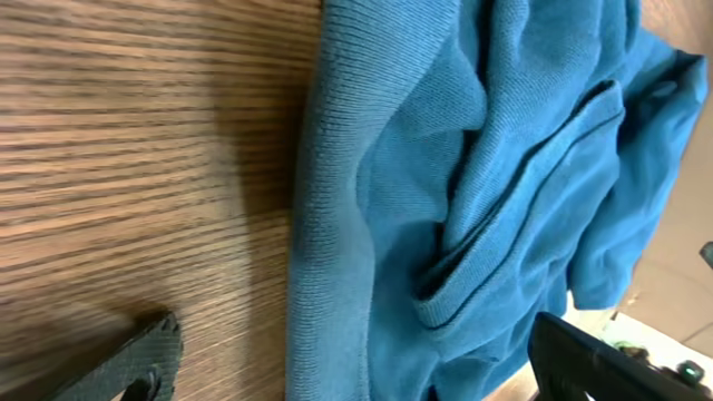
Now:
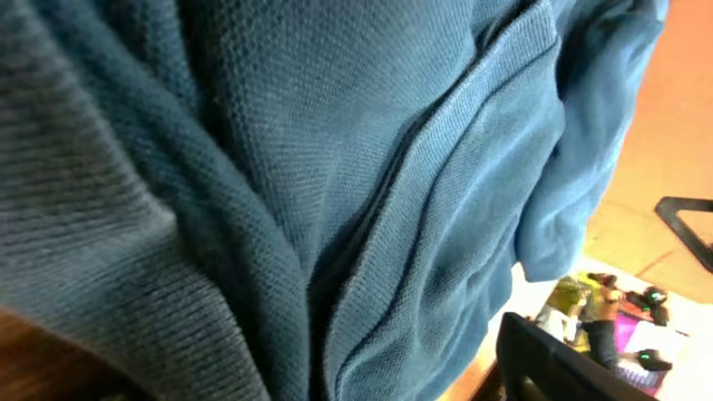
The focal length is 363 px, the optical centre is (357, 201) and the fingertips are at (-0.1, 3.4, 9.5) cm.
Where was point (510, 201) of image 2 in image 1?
[580, 219]
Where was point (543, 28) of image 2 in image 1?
[614, 102]
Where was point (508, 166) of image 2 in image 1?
[581, 192]
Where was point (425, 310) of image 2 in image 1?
[523, 273]
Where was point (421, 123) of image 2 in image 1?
[535, 150]
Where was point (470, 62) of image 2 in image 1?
[567, 119]
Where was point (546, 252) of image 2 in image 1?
[595, 283]
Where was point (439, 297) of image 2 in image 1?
[533, 266]
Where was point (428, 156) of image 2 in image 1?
[537, 172]
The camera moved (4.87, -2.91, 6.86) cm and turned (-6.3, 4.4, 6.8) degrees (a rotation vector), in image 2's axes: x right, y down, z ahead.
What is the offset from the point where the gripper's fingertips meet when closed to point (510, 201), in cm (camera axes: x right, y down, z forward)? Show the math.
Same point in image 1: (580, 219)
Lens distortion: small
Corrected for the turn = (580, 219) rotated by (6.3, -4.4, -6.8) degrees = (542, 155)
Parallax in y = 155 − 201 = -46 px
Pixels from centre = 155 − 201 = -46 px
Depth = (focal length × move down − pixels from centre × move ahead) / parallax = (363 × (-2.91) − (-46) × 6.86) / (-46) = (-1056.33 − (-315.56)) / (-46) = -740.77 / (-46) = 16.1 cm
Right of the camera = (x − centre x) × depth / focal length = (510 − 357) × 16.1 / 363 = 6.8 cm
Down from the camera = (y − centre y) × depth / focal length = (201 − 201) × 16.1 / 363 = 0.0 cm
Offset = (right, down, depth) − fingertips = (6.8, 0.0, 16.1) − (-0.1, 3.4, 9.5) = (6.9, -3.4, 6.6) cm
If I closed now, would that point be between the fingertips? no
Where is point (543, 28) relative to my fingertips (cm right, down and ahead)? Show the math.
Same point in image 1: (614, 102)
Lens distortion: small, but the point shifts too little to triangulate reliably
Depth by eye ≈ 12.2 cm
Right of the camera = (x − centre x) × depth / focal length = (543 − 357) × 12.2 / 363 = 6.3 cm
Down from the camera = (y − centre y) × depth / focal length = (28 − 201) × 12.2 / 363 = -5.8 cm
Offset = (right, down, depth) − fingertips = (6.3, -5.8, 12.2) − (-0.1, 3.4, 9.5) = (6.4, -9.2, 2.7) cm
If I closed now, would that point be between the fingertips? no
